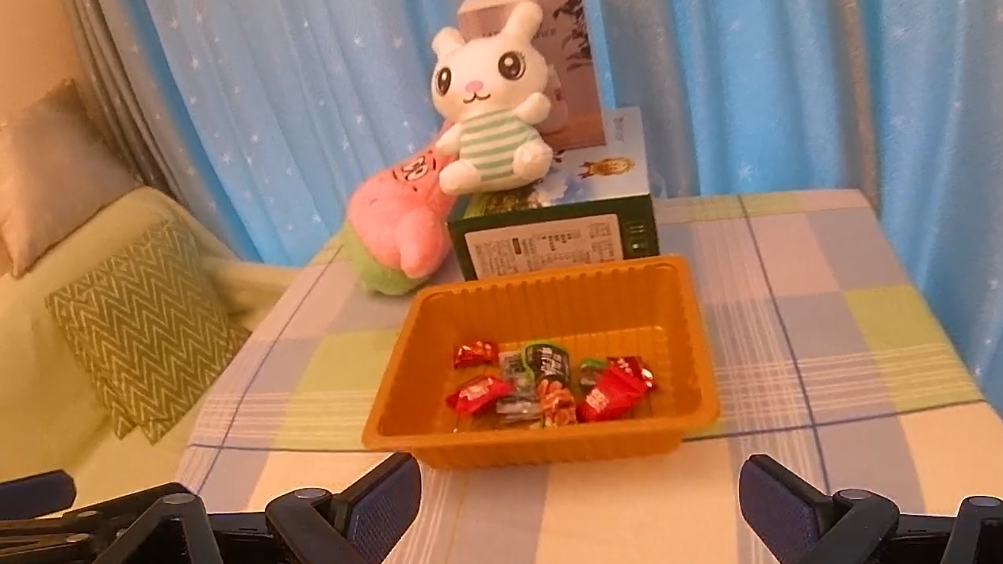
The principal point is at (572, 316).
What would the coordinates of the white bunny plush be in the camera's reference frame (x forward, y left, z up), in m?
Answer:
(0.535, 0.089, 0.231)
